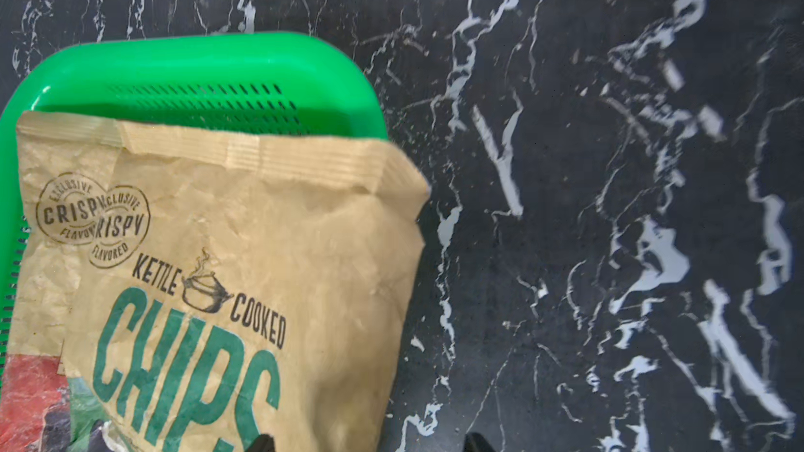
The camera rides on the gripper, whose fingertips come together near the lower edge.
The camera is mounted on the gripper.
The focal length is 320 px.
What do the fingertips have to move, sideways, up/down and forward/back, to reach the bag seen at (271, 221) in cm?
4.3 cm left, 4.1 cm up, 6.8 cm forward.
